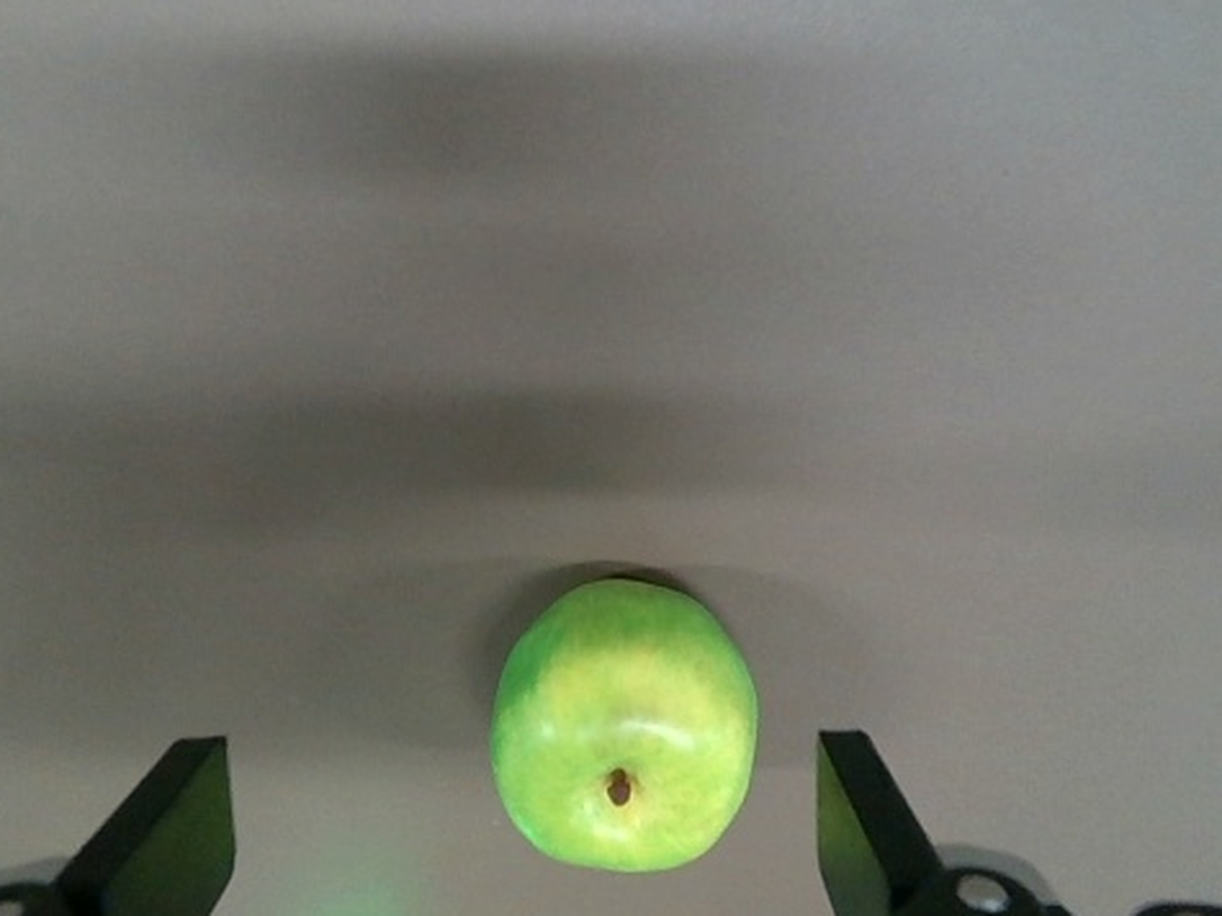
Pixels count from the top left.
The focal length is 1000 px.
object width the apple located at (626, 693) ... 3 inches.
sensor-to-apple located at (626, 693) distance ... 11 inches.
